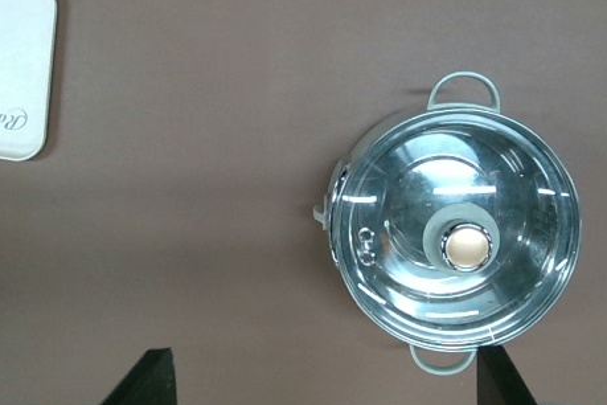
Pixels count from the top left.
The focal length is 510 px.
[request] From where this photo was taken, how far away is the pot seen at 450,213 (cm)? Format: JSON
[reply] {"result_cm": 46.2}
[request] If you want to line up with the pot, is it a left or a right move? Format: JSON
[reply] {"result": "right"}
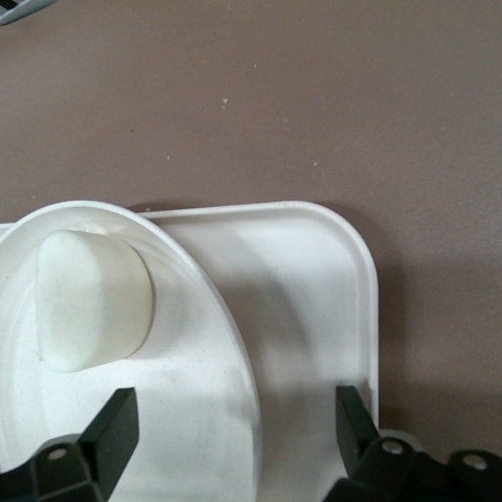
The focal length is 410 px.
[request] From where this photo was taken, how far away is the plate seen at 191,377 (cm)? Format: JSON
[reply] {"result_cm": 17.8}
[request] If you want to line up with the tray seen at 289,266, is it a left or a right move? Format: JSON
[reply] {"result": "right"}
